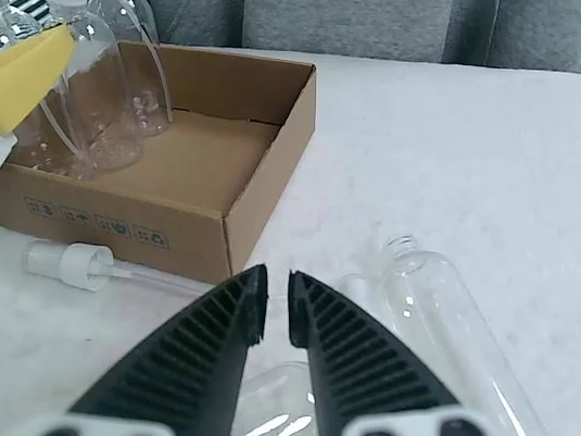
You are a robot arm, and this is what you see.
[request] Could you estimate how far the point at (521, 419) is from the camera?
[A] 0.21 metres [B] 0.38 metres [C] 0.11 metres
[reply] A
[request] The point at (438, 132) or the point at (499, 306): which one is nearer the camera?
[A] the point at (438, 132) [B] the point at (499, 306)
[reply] B
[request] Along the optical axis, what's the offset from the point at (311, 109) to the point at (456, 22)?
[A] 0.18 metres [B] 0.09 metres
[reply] B
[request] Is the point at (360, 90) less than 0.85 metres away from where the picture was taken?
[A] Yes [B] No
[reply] A
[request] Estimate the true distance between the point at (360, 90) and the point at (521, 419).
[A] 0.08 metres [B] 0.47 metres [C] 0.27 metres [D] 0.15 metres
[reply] C
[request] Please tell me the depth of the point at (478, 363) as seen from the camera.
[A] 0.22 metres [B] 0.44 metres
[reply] A
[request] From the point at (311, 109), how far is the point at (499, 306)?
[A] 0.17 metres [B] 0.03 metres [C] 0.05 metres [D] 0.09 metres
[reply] A
